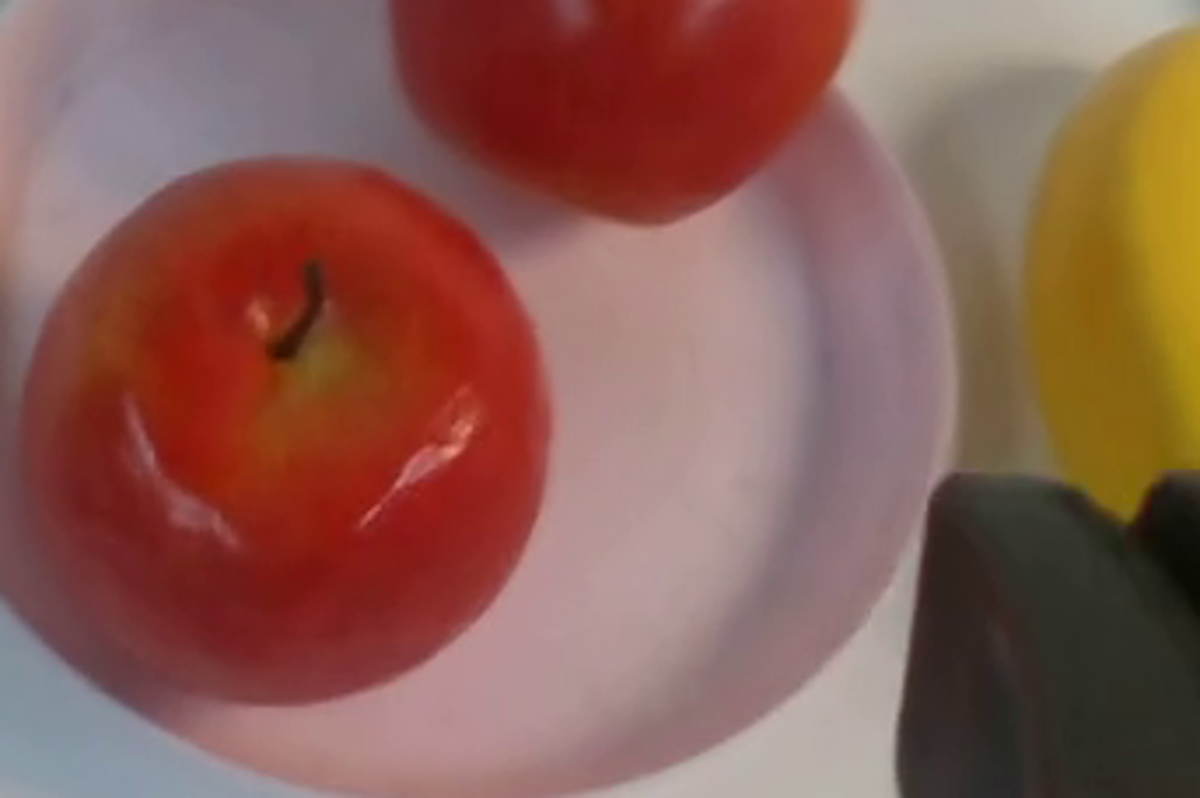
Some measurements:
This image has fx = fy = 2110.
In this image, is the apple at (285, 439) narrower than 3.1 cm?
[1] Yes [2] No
[2]
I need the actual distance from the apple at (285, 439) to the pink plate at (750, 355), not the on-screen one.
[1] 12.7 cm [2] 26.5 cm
[1]
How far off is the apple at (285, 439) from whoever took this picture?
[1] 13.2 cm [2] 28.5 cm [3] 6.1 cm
[2]
